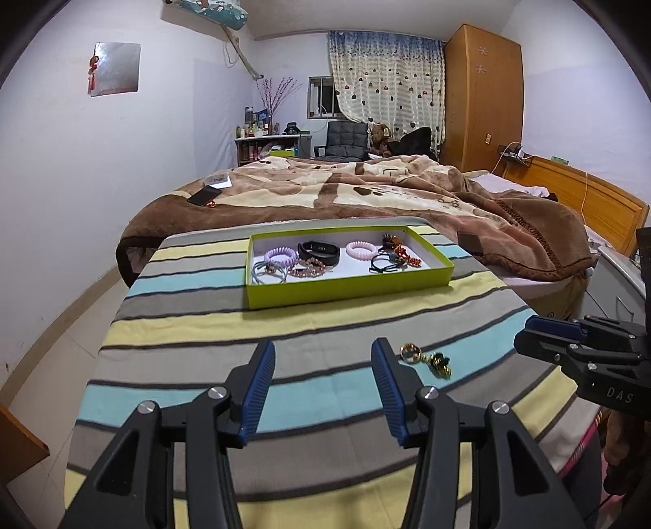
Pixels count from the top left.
What's the length of the vector from the spot at pixel (396, 228) to the spot at pixel (215, 102)?
1) 0.64 m 2) 1.52 m 3) 0.99 m 4) 2.34 m
4
please estimate depth for the spot at pixel (413, 101)
1) 2.04 m 2) 1.32 m
1
From this vantage point, how far off is the spot at pixel (215, 102)?
1) 3.26 m 2) 1.76 m 3) 11.25 m 4) 6.06 m
2
what depth is the spot at pixel (241, 143) at
1) 0.83 m 2) 2.34 m 3) 1.39 m
2
Would you say the spot at pixel (396, 228) sits under 0.67 m away from the camera?
1) Yes 2) No
1
The spot at pixel (467, 196) vs the spot at pixel (299, 125), which is nearer the lens?
1) the spot at pixel (467, 196) 2) the spot at pixel (299, 125)
1
